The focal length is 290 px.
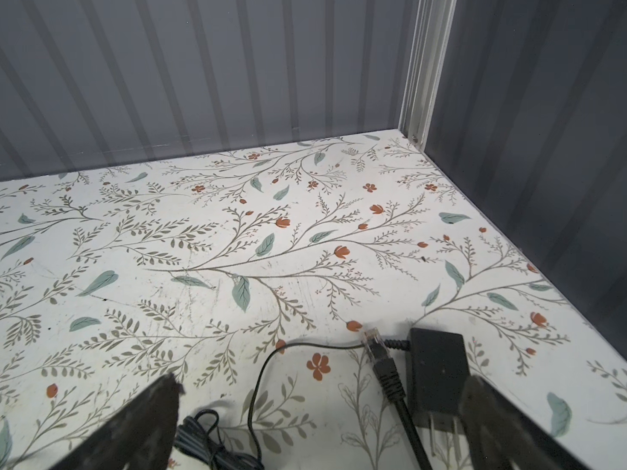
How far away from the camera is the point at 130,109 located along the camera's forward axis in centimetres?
40.2

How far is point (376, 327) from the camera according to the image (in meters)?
0.203

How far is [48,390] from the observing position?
0.663 feet

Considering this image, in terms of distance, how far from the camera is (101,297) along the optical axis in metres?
0.254

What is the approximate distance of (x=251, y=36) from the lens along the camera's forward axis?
37.3 cm

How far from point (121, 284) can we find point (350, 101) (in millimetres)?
385

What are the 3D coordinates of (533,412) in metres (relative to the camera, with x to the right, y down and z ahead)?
(0.139, 0.104, 0.179)

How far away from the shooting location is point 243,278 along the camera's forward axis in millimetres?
262

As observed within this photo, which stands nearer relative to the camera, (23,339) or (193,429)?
(193,429)

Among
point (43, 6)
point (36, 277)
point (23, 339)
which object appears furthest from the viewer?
point (43, 6)

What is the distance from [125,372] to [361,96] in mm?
438

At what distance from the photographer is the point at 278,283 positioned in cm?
25.7

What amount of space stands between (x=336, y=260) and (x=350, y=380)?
0.102 m

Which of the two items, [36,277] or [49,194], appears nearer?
[36,277]

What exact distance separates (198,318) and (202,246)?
0.257ft

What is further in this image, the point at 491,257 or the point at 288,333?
the point at 491,257

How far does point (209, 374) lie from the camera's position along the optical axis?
0.205 meters

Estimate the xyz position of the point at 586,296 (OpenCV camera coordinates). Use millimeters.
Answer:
(252, 53, 259)

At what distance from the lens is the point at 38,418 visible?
0.626 feet

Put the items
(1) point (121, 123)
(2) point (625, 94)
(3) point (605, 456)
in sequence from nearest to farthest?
1. (3) point (605, 456)
2. (2) point (625, 94)
3. (1) point (121, 123)

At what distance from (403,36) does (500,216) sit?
0.899 feet

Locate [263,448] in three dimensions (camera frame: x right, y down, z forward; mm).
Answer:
(-29, 118, 174)

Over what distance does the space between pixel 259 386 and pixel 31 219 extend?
0.330 meters
